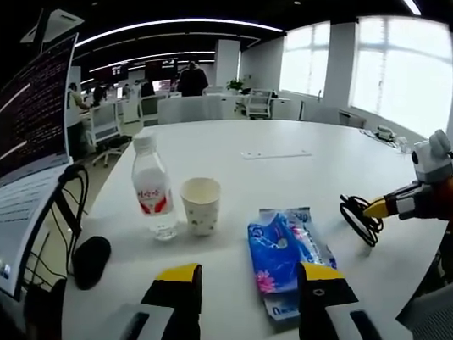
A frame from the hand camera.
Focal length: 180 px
If the blue tissue pack stays put and the paper cup is nudged so they separate, which way is the paper cup nudged, left or right, as the camera sees it? Format: JSON
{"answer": "left"}
With image x growing to the right, if the target is the blue tissue pack and the gripper is at the paper cup, is the error (target x minus gripper x) negative or positive? Format: JSON
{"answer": "positive"}
